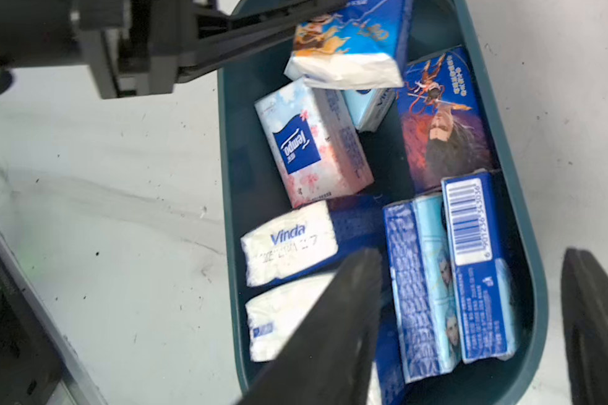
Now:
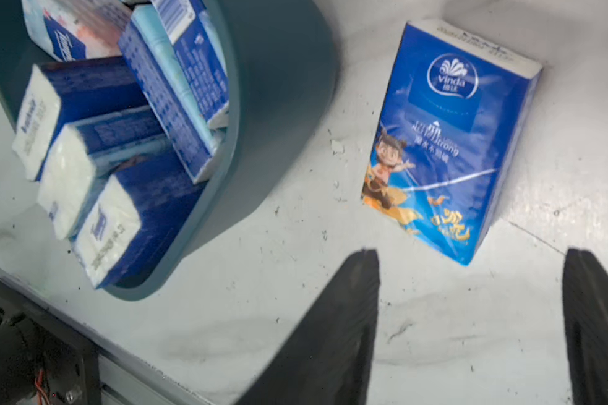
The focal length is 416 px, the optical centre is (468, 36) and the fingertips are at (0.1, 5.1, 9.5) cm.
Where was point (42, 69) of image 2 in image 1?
[326, 205]
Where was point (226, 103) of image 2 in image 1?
[494, 355]
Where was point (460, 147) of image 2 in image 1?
out of view
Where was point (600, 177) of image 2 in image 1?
out of view
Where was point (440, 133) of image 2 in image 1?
out of view
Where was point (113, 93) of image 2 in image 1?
[359, 243]
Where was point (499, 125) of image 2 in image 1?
out of view
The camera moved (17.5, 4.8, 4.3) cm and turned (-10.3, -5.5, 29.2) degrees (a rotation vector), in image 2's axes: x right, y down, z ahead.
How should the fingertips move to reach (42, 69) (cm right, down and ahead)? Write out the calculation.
Same point in image 1: (326, 205)
Lens distortion: small
Without the rotation = (326, 205) rotated by (10.3, 5.5, -29.2) degrees = (449, 157)
Shift in x = 449 - 42 = 407 px
Pixels from centre = 449 - 468 = -19 px
Depth = (focal length * move right - pixels from centre * move ahead) / shift = (416 * 17.5 - (-19) * 4.3) / 407 = (7280 - (-81.7)) / 407 = 7361.7 / 407 = 18.1 cm
Right of the camera ~ -18.6 cm
Down from the camera ~ 1.3 cm
From the fingertips = (right, down, depth) - fingertips = (-18.6, 1.3, 18.1) - (0.1, 5.1, 9.5) = (-18.7, -3.8, 8.6) cm
Between the fingers? no
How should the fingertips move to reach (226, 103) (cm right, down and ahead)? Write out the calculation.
Same point in image 1: (494, 355)
Lens distortion: small
Without the rotation = (494, 355) rotated by (10.3, 5.5, -29.2) degrees = (652, 202)
Shift in x = 652 - 226 = 426 px
Pixels from centre = 652 - 468 = 184 px
Depth = (focal length * move right - pixels from centre * move ahead) / shift = (416 * 17.5 - 184 * 4.3) / 426 = (7280 - 791.2) / 426 = 6488.8 / 426 = 15.2 cm
Right of the camera ~ -8.8 cm
Down from the camera ~ 2.3 cm
From the fingertips = (right, down, depth) - fingertips = (-8.8, 2.3, 15.2) - (0.1, 5.1, 9.5) = (-8.9, -2.8, 5.7) cm
Between the fingers? no
